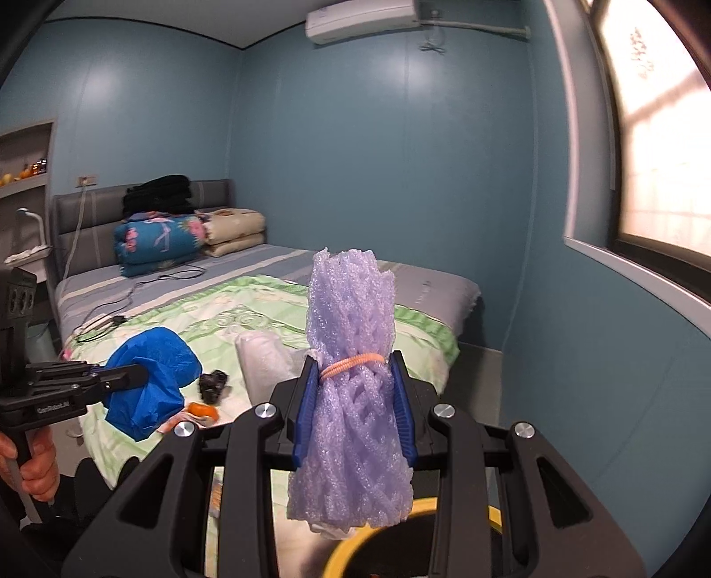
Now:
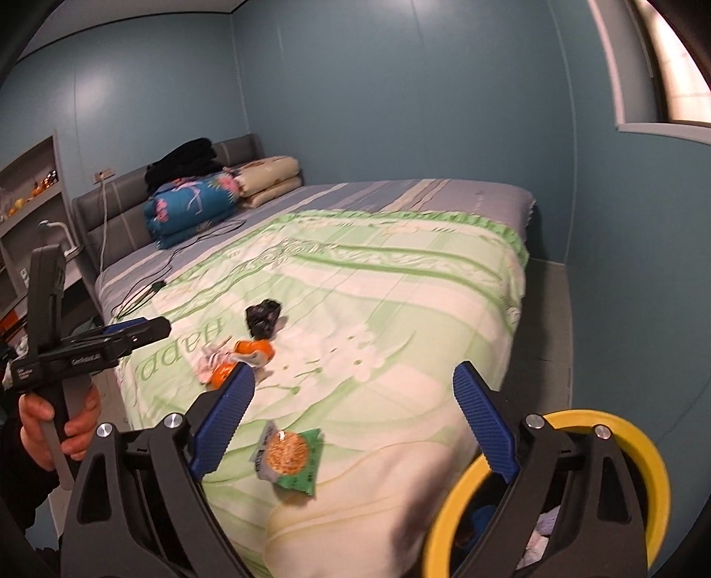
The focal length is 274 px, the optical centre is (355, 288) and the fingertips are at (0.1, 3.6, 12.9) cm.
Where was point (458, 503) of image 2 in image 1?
[341, 558]
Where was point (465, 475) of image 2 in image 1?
[347, 541]
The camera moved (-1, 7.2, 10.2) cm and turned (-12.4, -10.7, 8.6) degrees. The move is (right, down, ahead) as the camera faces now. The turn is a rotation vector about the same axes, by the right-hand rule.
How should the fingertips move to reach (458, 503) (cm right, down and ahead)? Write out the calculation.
Match in image 1: (341, 558)
Lens distortion: too large to triangulate
Depth by eye ≈ 16.6 cm
Right of the camera ≈ 8.8 cm
Down from the camera ≈ 18.3 cm
Offset = (right, down, depth) − fingertips = (8.8, 18.3, 16.6) − (0.1, 3.6, 12.9) = (8.7, 14.7, 3.7) cm
Between the fingers? no
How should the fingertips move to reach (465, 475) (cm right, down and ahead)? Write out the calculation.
Match in image 1: (347, 541)
Lens distortion: too large to triangulate
Depth by eye ≈ 18.6 cm
Right of the camera ≈ 9.8 cm
Down from the camera ≈ 16.5 cm
Offset = (right, down, depth) − fingertips = (9.8, 16.5, 18.6) − (0.1, 3.6, 12.9) = (9.7, 12.9, 5.7) cm
Between the fingers? no
